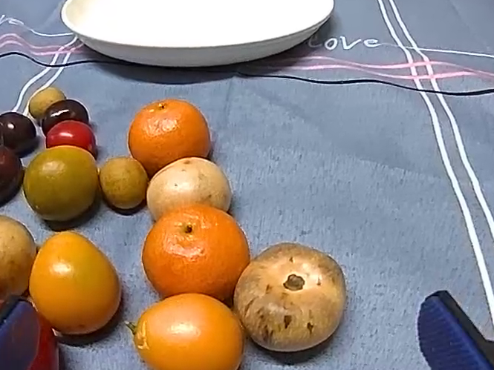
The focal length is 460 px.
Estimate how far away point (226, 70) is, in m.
0.349
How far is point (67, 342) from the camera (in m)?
0.174
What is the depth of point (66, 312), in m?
0.162
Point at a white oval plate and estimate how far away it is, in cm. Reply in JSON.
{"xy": [168, 12], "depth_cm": 44.6}
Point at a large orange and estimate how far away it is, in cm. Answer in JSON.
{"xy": [197, 250], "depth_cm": 17.5}
